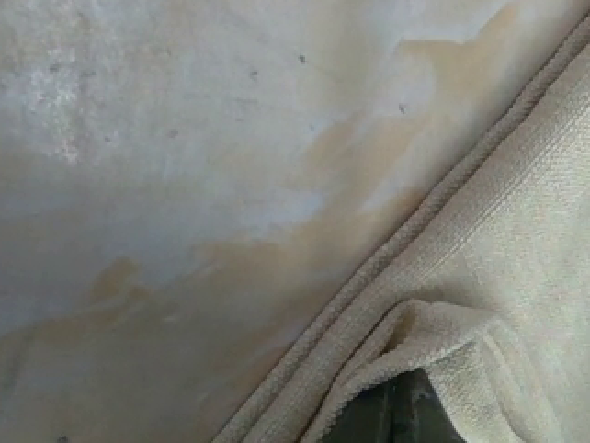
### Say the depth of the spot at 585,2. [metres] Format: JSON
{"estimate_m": 0.152}

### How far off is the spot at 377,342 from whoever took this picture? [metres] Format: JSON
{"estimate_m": 0.142}

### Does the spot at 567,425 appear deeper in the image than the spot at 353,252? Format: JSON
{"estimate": true}

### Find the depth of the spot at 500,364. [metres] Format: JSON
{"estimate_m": 0.169}

